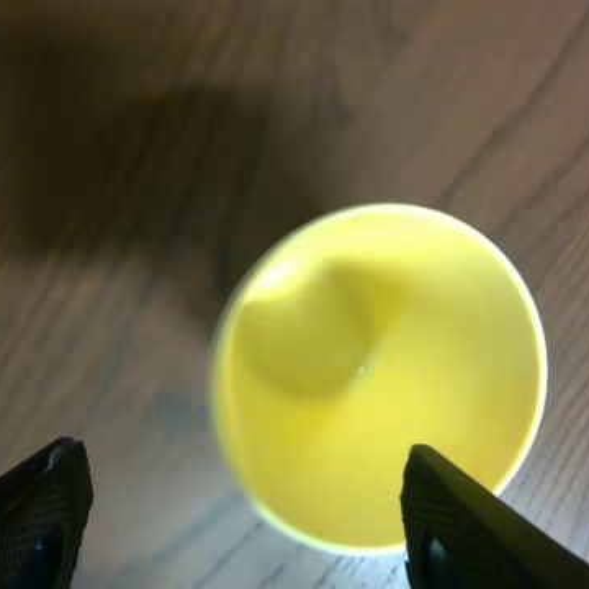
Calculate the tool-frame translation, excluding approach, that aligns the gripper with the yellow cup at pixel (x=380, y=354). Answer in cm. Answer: Right 5.0 cm and down 2.8 cm.
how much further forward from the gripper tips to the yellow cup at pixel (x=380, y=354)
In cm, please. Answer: Roughly 9.3 cm.
